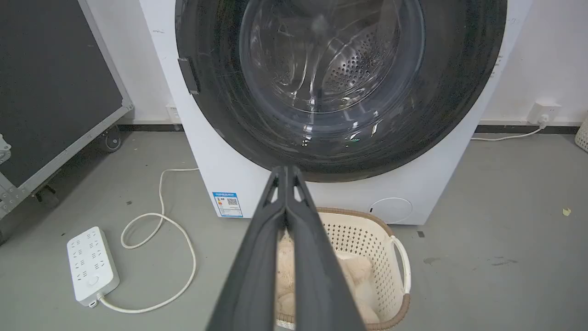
The perforated steel drum at (363,60) — depth?

Around 16.2 inches.

Work out how far the perforated steel drum at (363,60) is from the spot at (327,219).

Around 14.1 inches.

Depth estimate for the spot at (317,13), please.

Around 14.4 inches.

